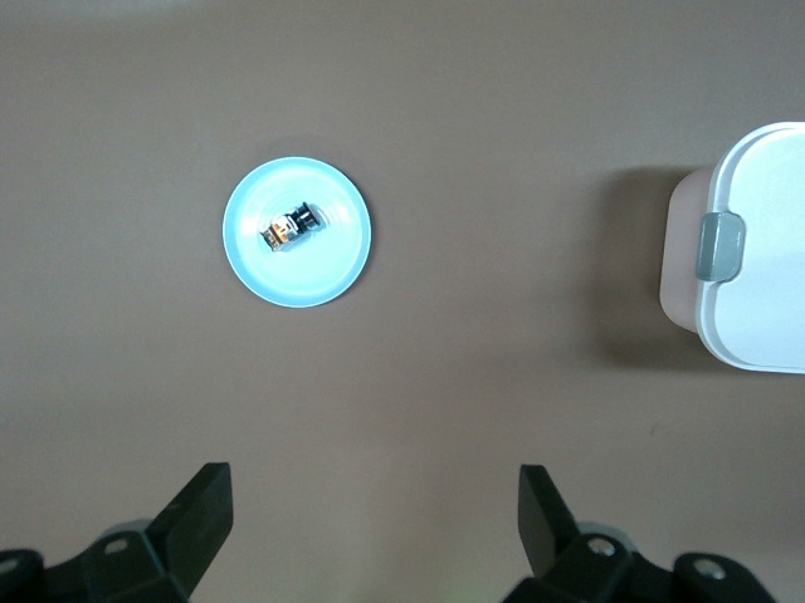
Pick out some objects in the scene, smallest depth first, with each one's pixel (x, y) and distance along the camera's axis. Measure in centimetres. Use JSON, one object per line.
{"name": "white plastic container", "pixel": [733, 261], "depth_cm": 45.7}
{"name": "light blue plate", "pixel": [317, 268], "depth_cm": 61.6}

